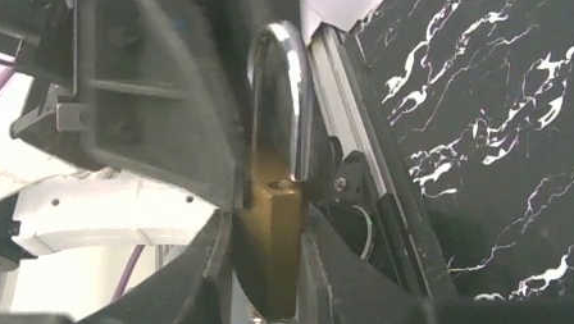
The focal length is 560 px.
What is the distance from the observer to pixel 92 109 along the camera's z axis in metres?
0.176

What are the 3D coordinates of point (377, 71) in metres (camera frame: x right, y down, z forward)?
(0.099, -0.101, 0.613)

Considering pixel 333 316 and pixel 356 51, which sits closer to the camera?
pixel 333 316

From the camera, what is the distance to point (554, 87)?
40.9cm

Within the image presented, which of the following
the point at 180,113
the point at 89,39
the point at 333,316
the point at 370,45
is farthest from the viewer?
the point at 370,45

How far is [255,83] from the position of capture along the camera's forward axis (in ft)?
0.461

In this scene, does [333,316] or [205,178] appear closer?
[333,316]

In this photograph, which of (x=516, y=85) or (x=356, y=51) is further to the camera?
(x=356, y=51)

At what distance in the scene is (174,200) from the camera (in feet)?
1.537

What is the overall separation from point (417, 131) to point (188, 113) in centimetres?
41.2

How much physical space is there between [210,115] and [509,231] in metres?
0.338

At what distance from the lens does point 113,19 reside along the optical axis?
0.172m

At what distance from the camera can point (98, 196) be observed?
46.9 centimetres

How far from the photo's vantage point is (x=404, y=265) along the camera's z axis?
0.494m

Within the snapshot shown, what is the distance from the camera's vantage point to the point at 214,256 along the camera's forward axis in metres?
0.109

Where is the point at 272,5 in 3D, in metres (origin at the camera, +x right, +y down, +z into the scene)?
(-0.004, -0.045, 0.158)

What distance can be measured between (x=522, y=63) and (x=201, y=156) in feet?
1.230

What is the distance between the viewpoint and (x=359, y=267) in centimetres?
9.9

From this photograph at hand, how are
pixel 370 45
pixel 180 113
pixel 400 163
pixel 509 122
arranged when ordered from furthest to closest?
pixel 370 45
pixel 400 163
pixel 509 122
pixel 180 113

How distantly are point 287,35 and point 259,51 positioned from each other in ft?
0.033

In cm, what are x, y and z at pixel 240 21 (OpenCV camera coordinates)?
(-1.4, -4.1, 16.1)

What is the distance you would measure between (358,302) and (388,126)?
498 mm

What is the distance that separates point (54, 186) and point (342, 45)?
15.34 inches
